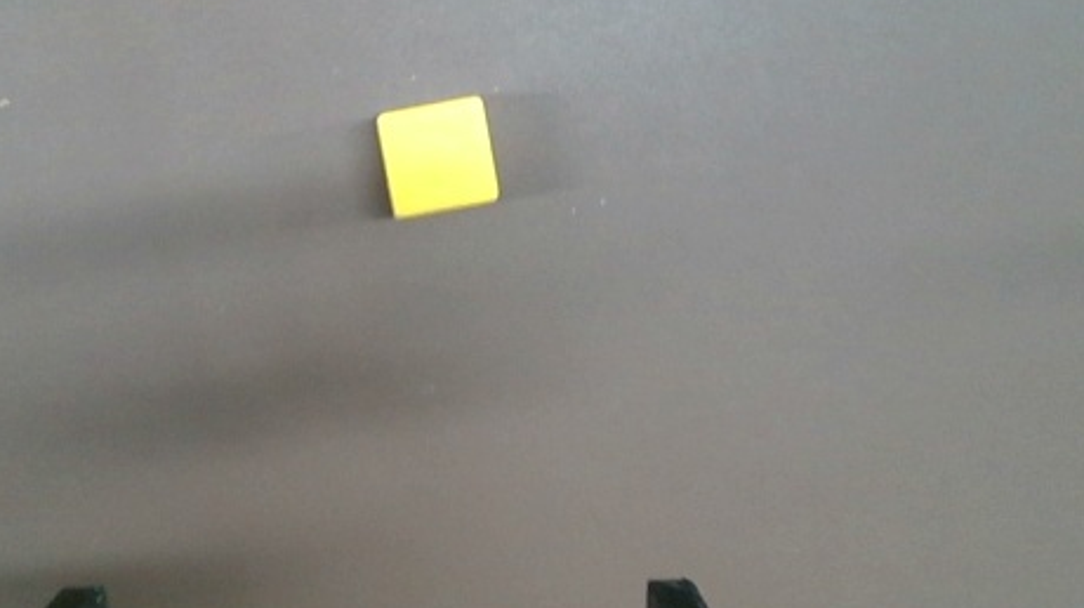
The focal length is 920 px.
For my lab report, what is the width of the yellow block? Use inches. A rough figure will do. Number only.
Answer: 2
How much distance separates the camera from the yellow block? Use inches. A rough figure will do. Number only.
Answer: 17
